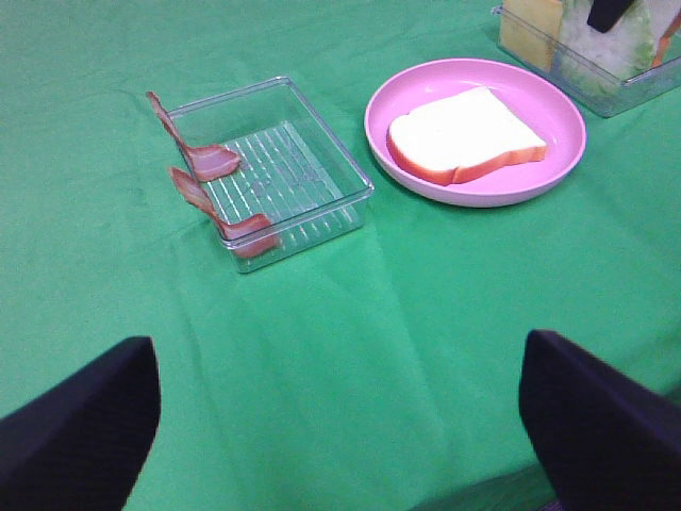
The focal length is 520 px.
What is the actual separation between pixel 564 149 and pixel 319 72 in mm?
293

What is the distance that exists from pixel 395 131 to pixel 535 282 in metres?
0.197

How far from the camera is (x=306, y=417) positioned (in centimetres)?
36.1

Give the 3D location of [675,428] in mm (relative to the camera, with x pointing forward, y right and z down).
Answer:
(78, 50, 29)

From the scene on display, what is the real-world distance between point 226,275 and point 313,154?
0.163 meters

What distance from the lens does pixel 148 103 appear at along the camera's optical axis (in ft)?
1.976

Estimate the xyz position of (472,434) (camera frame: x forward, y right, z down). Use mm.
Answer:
(351, 89, 135)

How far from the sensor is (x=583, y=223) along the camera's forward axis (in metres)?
0.467

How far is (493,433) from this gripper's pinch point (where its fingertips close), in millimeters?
272

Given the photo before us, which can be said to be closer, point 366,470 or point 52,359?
point 366,470

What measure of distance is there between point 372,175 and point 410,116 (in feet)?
0.241

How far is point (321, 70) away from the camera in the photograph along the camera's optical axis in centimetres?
63.6

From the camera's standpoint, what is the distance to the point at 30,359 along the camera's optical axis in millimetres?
396

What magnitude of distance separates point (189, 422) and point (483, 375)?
0.683 feet

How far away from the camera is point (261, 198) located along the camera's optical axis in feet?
1.630

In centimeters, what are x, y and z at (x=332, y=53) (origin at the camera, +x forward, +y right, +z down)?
(66.1, -0.7, -22.4)

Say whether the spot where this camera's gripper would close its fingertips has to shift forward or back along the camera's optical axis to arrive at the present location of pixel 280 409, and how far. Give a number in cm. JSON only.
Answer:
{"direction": "forward", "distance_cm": 24.5}

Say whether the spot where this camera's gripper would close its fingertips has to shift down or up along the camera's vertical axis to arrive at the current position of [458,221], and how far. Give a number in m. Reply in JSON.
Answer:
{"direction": "up", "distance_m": 0.041}

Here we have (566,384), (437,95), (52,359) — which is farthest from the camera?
(437,95)

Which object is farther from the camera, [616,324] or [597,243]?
[597,243]

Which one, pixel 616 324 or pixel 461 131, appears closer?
pixel 616 324

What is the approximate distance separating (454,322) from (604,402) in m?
0.323

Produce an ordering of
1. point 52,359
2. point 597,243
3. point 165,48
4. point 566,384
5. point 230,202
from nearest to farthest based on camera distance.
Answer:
point 566,384 < point 52,359 < point 597,243 < point 230,202 < point 165,48

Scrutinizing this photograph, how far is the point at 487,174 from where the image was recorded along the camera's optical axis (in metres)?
0.503

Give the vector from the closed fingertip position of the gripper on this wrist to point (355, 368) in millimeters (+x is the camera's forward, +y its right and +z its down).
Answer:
(263, 13, 68)

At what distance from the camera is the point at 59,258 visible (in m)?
0.459

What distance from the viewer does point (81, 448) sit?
0.285 feet
